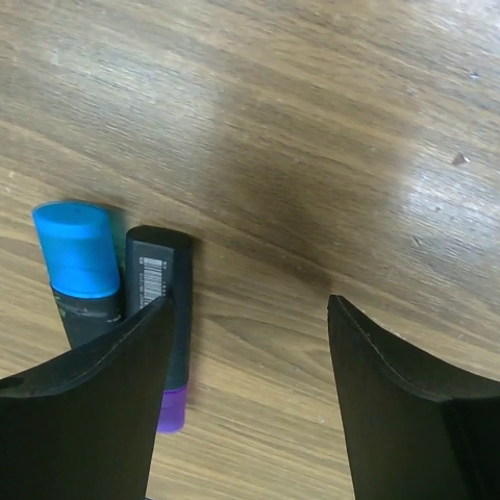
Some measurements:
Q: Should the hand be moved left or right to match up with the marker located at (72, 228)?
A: left
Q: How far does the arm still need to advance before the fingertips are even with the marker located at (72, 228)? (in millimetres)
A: 14
